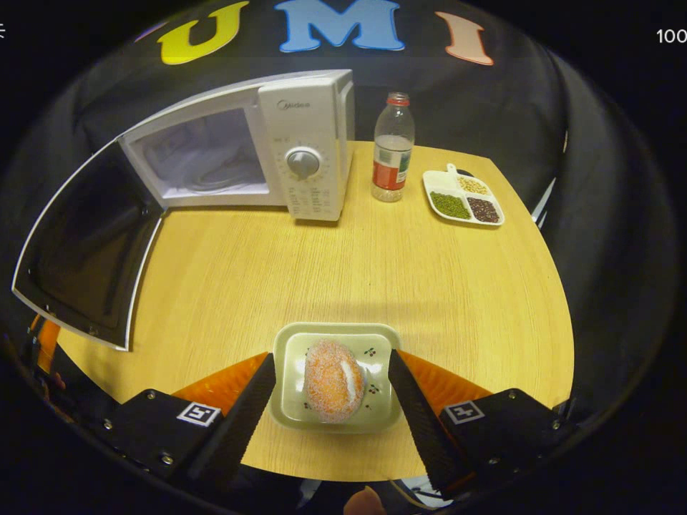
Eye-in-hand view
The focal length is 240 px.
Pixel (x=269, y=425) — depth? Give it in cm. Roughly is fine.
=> Looks like 18 cm.
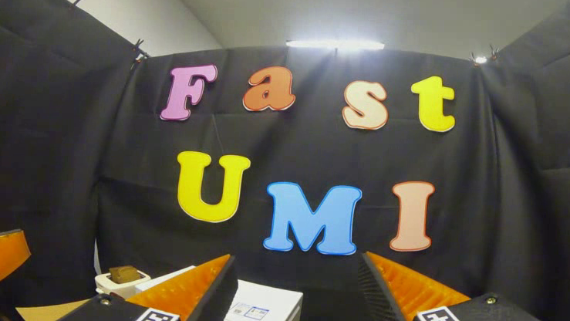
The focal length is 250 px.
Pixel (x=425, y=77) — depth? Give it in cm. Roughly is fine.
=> Looks like 89 cm.
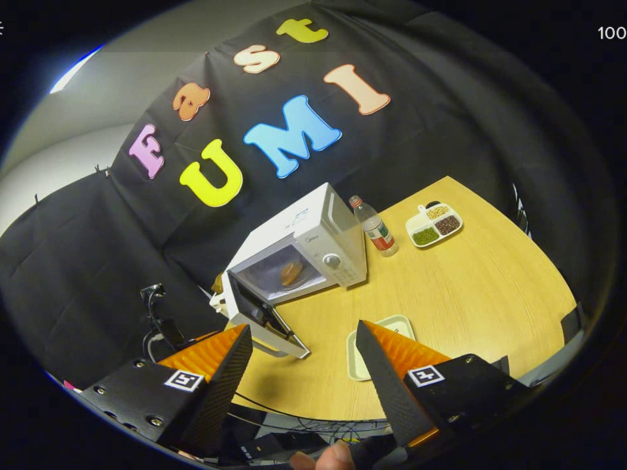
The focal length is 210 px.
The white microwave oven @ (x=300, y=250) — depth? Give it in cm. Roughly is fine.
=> Looks like 51 cm.
